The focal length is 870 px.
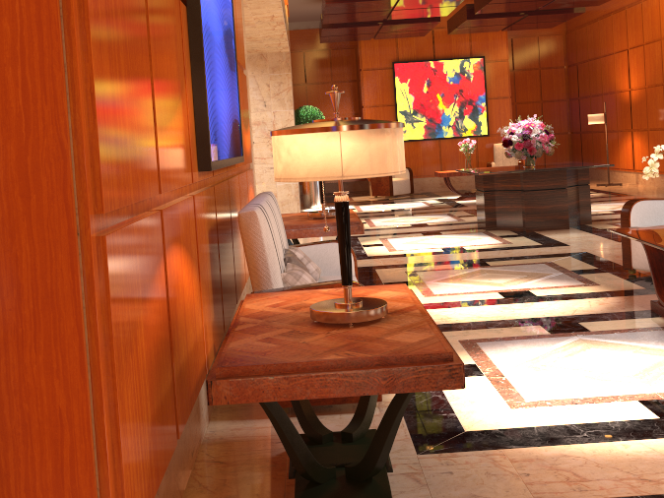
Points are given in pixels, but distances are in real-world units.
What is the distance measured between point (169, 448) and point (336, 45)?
18.9m

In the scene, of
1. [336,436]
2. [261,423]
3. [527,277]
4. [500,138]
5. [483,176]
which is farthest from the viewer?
[500,138]

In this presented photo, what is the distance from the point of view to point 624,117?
17556 mm

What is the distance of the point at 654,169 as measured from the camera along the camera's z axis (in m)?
5.07

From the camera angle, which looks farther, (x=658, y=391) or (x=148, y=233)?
(x=658, y=391)

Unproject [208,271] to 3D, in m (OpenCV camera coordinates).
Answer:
(-0.55, 0.10, 3.91)

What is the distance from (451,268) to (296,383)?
5.70 m

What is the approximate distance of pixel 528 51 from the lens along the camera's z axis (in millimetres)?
20881

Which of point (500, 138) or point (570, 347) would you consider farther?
point (500, 138)

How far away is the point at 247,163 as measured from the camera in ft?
22.7

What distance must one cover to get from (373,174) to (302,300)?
848 mm

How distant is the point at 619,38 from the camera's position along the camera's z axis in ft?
57.1

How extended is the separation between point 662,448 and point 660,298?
238cm

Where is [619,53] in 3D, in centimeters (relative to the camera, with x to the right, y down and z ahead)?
(579, -394, 1749)

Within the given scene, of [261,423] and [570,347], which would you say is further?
[570,347]

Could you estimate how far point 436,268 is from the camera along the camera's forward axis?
810 cm

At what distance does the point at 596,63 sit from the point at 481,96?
8.67ft

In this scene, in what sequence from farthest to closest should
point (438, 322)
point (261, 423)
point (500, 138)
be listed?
point (500, 138), point (438, 322), point (261, 423)

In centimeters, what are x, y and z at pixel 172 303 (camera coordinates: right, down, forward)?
(-52, 18, 289)

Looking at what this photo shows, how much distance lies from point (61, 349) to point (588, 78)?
19.1 meters

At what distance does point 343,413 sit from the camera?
399 cm

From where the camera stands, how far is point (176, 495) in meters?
3.05

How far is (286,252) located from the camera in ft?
15.9
